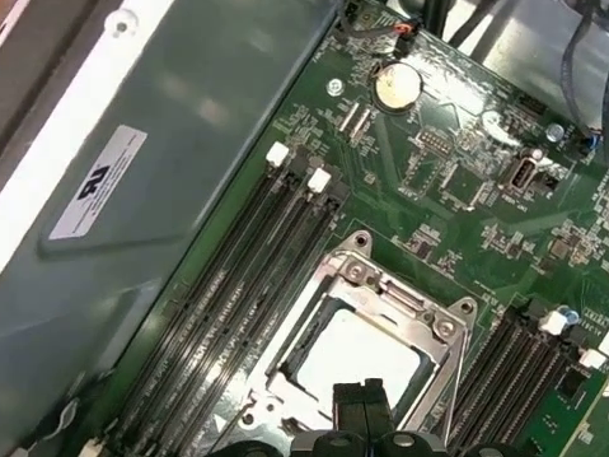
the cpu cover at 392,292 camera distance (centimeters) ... 21.8
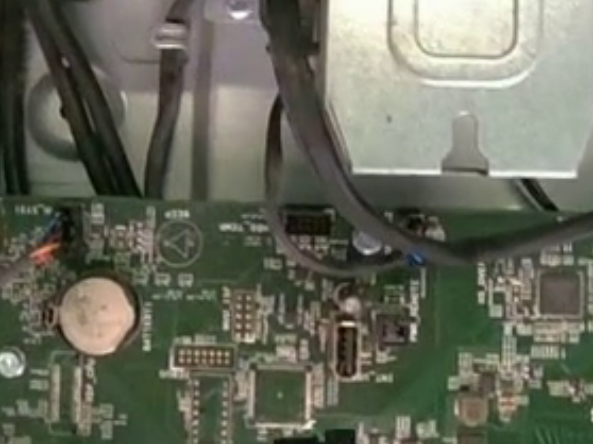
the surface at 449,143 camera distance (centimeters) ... 14.6
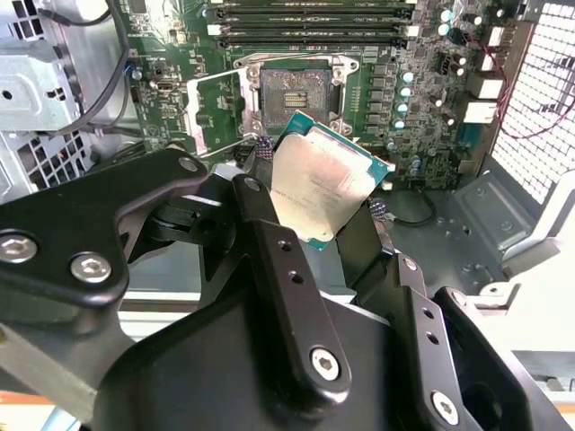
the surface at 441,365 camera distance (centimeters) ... 7.7
